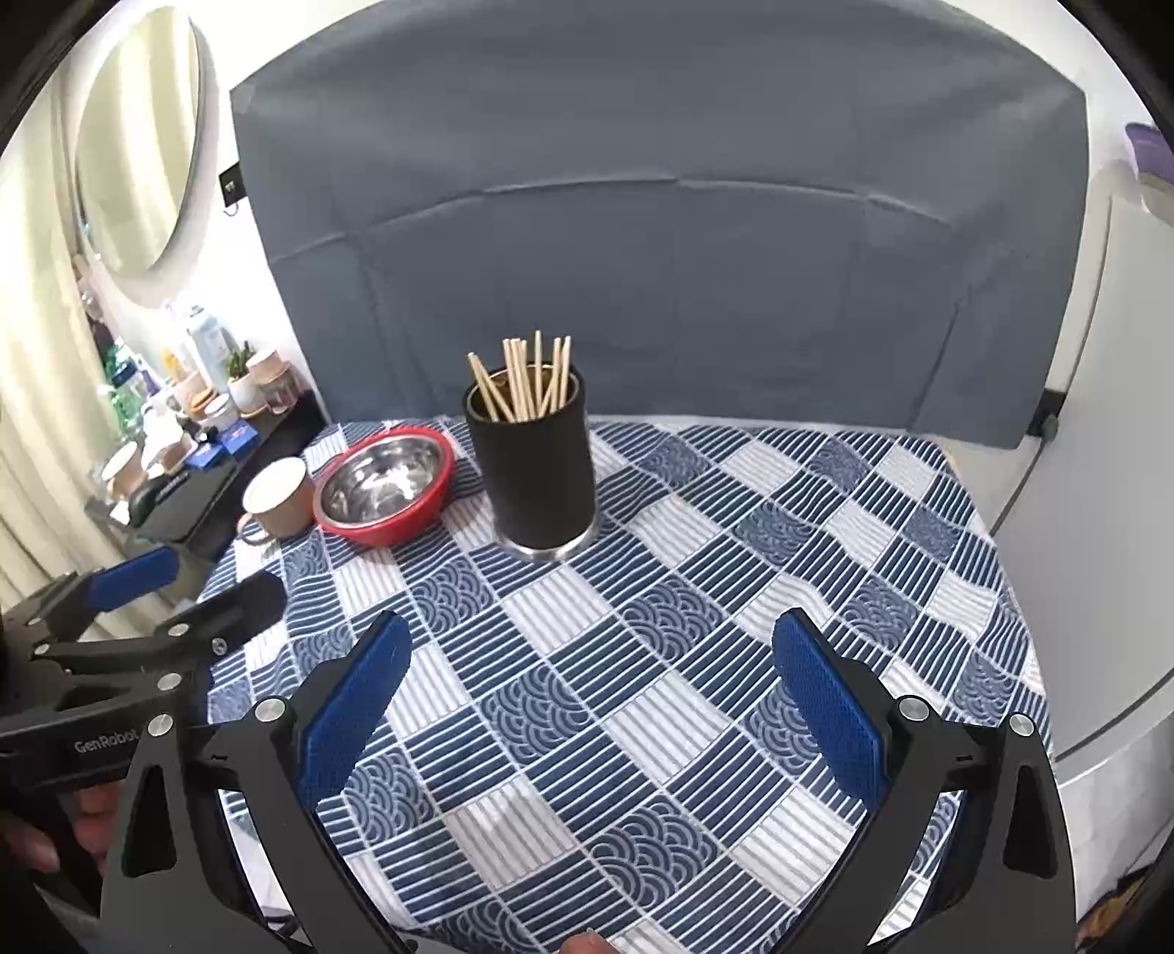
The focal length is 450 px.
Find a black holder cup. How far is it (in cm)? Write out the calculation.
Location: (536, 465)
Endpoints: (483, 478), (591, 458)
Apparent span = sqrt((591 - 483)^2 + (478 - 458)^2) = 110 px
Real span: about 10.0 cm
Depth = focal length * real span / apparent span = 450 * 10.0 / 110 = 40.9 cm
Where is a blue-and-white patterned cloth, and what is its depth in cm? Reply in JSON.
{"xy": [593, 746], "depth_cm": 31.0}
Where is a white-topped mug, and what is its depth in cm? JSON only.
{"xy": [279, 498], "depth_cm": 46.2}
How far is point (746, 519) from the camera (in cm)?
46.5
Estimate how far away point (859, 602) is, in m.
0.368
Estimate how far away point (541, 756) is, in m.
0.306
